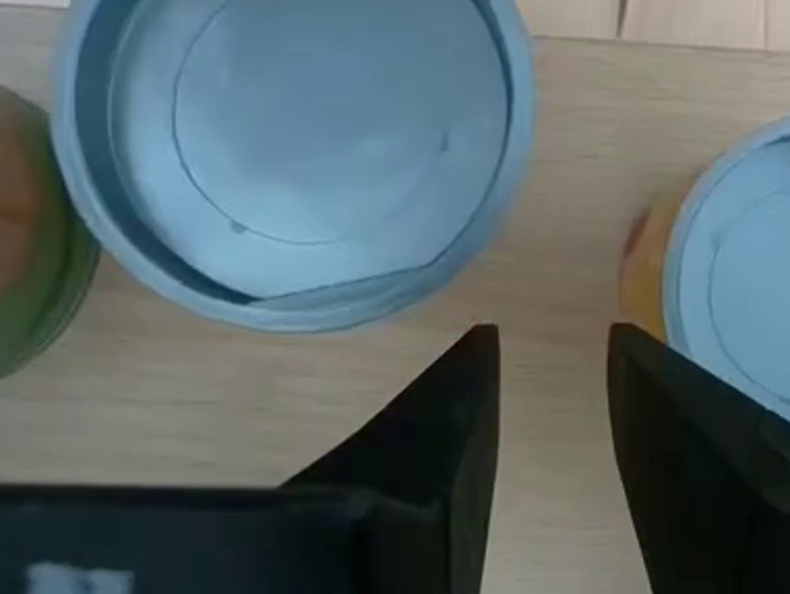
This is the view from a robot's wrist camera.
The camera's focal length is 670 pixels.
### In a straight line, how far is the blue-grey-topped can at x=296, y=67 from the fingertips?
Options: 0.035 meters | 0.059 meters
0.059 meters

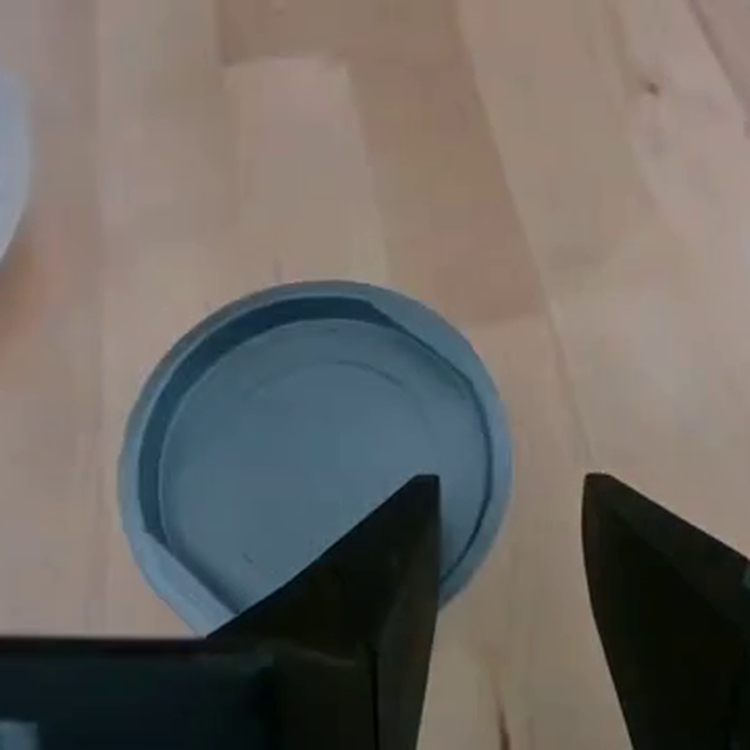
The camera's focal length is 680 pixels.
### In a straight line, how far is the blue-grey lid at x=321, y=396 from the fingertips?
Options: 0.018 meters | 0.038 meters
0.038 meters

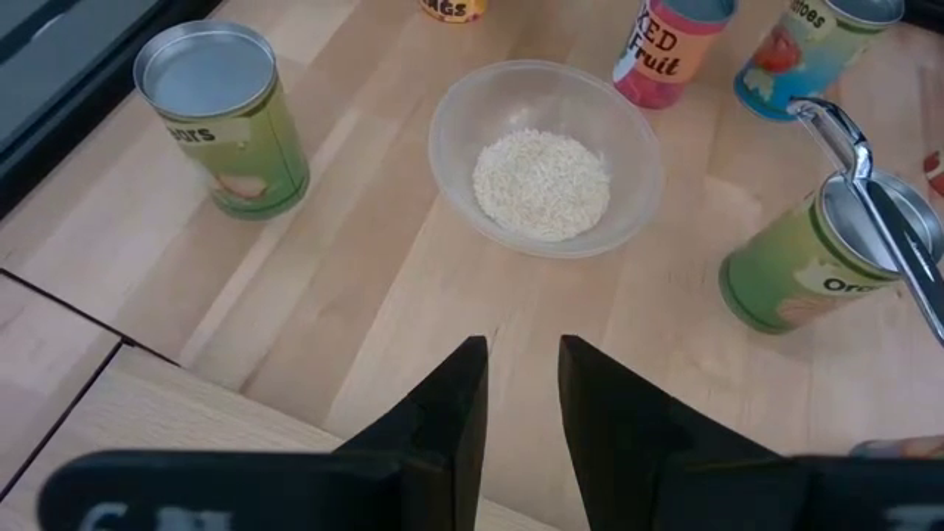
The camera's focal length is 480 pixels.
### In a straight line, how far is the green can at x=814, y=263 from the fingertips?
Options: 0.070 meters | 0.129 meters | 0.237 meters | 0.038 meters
0.237 meters

